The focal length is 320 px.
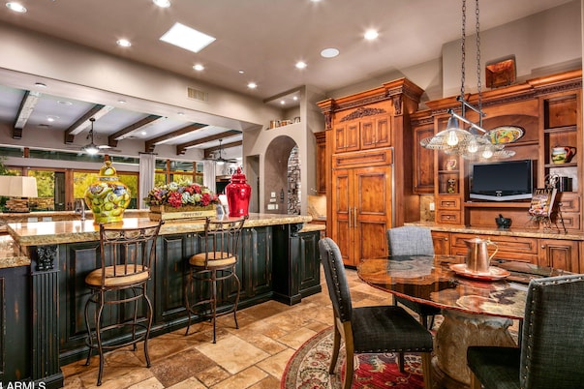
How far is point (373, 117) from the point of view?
5.13 metres

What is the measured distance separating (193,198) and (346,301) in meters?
1.95

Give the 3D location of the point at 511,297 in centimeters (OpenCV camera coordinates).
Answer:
(111, 52, 162)

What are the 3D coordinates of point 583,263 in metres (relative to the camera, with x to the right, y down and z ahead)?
(2.95, 0.70, 3.26)

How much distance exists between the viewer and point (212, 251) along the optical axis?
319cm

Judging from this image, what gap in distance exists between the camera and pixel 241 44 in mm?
4470

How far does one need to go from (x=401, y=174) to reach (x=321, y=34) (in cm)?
229

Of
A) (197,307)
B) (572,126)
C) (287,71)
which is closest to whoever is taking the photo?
(197,307)

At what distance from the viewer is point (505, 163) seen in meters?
4.13

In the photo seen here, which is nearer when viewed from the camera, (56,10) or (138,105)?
(56,10)

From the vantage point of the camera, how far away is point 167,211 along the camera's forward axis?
9.79 feet

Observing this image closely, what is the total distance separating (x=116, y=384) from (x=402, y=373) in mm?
1932

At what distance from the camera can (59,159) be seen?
9.05 metres

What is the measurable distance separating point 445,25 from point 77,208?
4.84 m

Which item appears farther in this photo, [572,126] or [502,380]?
[572,126]

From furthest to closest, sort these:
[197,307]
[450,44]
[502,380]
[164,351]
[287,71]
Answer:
[287,71] → [450,44] → [197,307] → [164,351] → [502,380]

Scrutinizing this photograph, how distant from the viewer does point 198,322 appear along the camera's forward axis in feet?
10.1

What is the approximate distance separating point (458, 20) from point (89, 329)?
5029mm

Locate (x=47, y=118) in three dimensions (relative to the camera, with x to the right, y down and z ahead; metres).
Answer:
(-5.85, -1.82, 7.51)

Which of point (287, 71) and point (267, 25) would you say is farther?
point (287, 71)

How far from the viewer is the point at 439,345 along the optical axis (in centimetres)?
213

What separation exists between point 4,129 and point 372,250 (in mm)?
9353

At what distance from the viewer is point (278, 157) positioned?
23.0 ft
